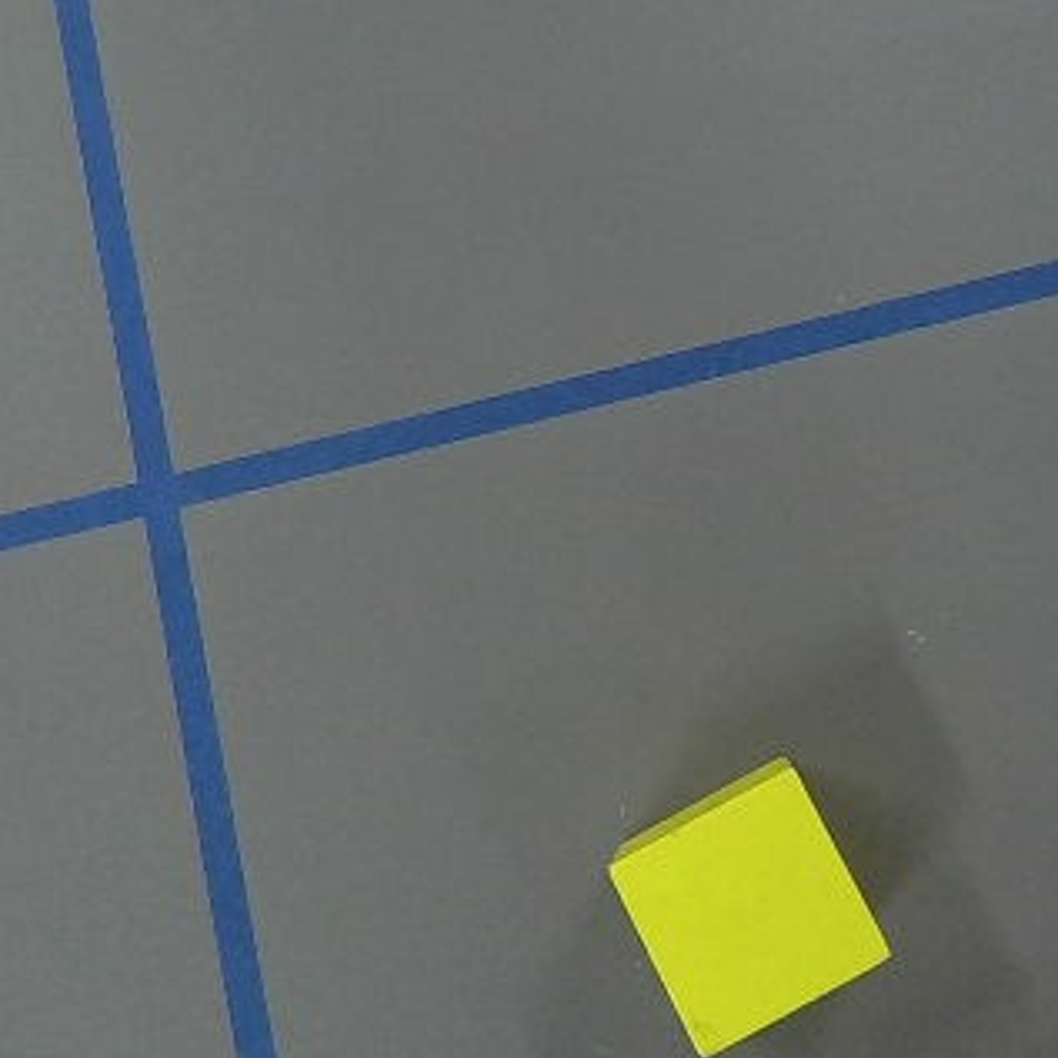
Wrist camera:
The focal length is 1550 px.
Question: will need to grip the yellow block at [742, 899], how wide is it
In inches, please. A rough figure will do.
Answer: I'd say 2 in.

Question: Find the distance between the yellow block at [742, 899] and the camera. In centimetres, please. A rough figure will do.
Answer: That's 36 cm.

